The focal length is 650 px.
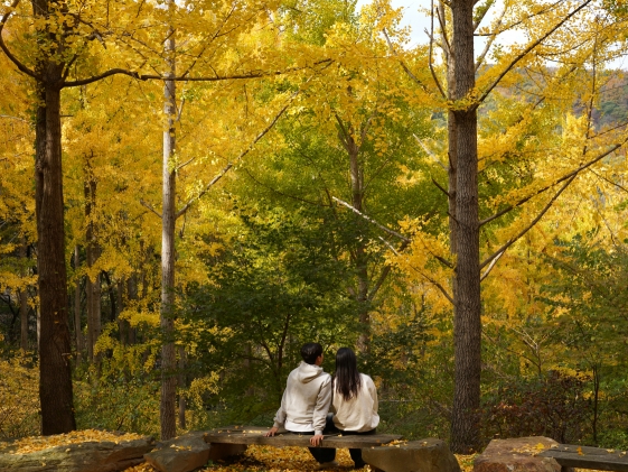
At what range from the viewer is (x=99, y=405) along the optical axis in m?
10.1

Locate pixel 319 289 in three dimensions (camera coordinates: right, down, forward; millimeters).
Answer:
(75, 716, 8655)

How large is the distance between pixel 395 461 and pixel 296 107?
6172 mm

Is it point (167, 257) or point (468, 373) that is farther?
point (167, 257)

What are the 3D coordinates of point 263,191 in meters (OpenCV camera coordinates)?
(-1.07, -0.95, 13.85)

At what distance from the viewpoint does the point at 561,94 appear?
26.8 ft

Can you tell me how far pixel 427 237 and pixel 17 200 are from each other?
9373 mm

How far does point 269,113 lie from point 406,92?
130 inches

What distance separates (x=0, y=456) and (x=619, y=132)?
7775mm

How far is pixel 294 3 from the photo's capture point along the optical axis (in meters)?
12.6

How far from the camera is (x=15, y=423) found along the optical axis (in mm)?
11761

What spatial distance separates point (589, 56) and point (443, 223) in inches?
314

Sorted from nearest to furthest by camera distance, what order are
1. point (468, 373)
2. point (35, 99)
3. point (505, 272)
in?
point (35, 99), point (468, 373), point (505, 272)

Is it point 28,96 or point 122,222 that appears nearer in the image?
point 28,96

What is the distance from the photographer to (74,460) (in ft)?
18.2

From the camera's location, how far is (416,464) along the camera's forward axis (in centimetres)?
520

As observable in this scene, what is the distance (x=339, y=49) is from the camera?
7.48 metres

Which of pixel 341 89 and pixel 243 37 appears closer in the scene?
pixel 341 89

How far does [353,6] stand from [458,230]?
7.57 m

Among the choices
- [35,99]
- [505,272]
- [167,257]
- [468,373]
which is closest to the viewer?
[35,99]

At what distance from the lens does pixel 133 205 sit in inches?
548

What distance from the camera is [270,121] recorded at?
10.6 metres

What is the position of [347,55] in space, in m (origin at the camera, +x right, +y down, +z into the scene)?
(0.38, -2.05, 7.39)
